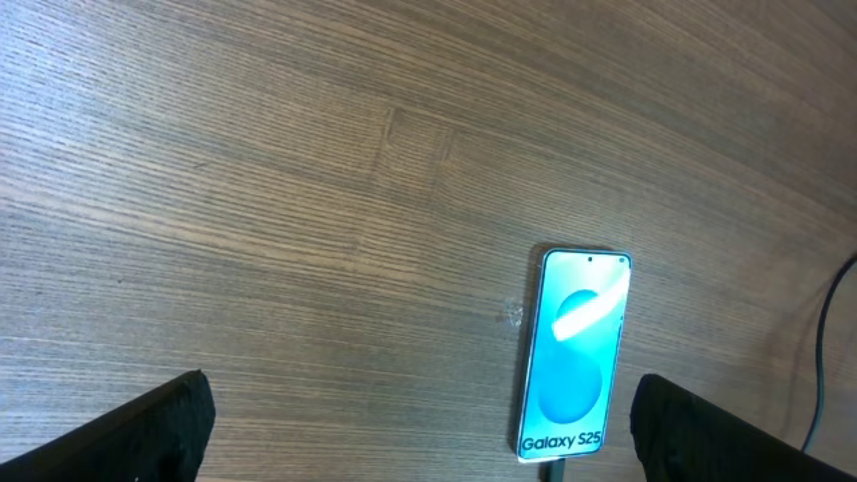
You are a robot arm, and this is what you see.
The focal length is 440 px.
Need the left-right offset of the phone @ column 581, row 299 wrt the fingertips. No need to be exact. Right by 10 centimeters.
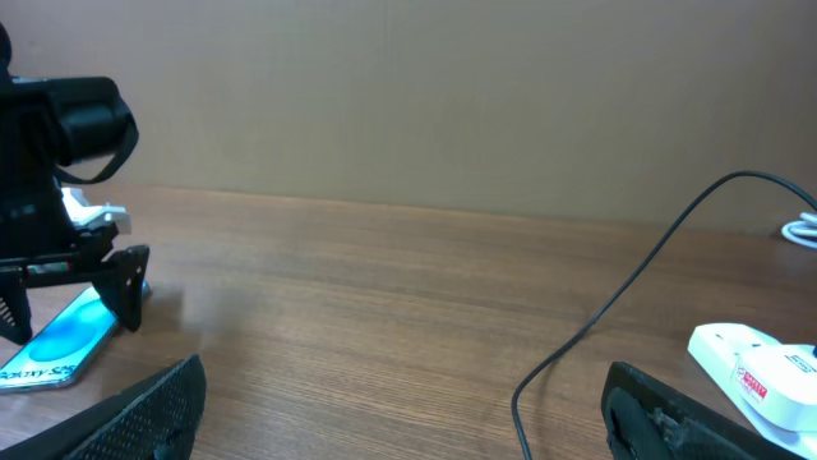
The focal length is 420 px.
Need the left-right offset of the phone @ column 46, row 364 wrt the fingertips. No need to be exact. Left by 31 centimeters.
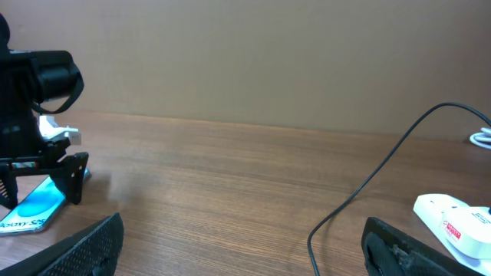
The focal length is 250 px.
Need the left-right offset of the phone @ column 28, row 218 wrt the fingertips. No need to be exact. Left by 31 centimeters.
